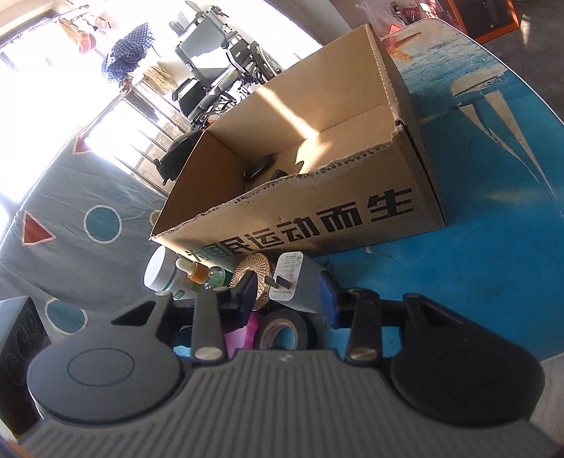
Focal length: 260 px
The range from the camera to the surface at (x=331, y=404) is 4 centimetres.
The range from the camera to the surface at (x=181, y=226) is 26 centimetres.
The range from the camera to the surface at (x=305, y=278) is 22 centimetres.
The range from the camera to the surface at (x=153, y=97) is 177 centimetres.
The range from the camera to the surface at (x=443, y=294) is 17 centimetres.
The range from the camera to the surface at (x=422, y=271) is 19 centimetres.
